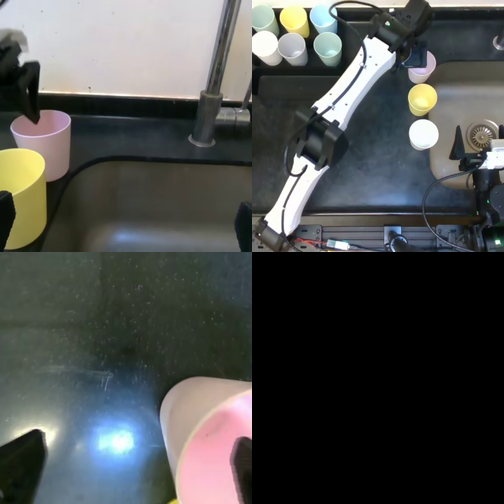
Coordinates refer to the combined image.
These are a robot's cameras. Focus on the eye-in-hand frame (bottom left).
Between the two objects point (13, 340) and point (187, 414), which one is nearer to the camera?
point (187, 414)

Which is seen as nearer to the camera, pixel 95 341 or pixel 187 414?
pixel 187 414

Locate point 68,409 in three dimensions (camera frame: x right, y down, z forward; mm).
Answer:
(-40, 23, 161)

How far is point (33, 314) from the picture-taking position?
14.7 centimetres

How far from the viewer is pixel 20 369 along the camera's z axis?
15.2 cm

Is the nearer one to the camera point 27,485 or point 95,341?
point 27,485

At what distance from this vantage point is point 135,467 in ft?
0.57

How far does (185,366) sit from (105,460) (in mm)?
93

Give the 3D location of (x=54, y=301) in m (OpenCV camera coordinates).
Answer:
(-0.047, -0.050, 0.148)

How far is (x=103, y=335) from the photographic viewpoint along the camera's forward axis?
0.16m

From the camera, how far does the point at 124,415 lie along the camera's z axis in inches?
6.58

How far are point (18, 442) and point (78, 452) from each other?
9.7 cm

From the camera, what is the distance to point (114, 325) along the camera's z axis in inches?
6.13

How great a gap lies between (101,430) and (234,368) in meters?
0.11

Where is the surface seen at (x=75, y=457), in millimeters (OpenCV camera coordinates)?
(-37, 59, 168)

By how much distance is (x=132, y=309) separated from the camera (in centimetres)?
15.5

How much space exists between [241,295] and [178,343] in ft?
0.19

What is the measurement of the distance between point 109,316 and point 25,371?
0.07m

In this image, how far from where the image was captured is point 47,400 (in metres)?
0.16

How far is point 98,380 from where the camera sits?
0.16 metres

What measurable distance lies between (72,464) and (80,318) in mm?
105

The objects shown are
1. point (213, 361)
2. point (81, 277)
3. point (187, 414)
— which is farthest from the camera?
point (213, 361)

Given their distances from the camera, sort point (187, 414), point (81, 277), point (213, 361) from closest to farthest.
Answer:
point (187, 414) → point (81, 277) → point (213, 361)
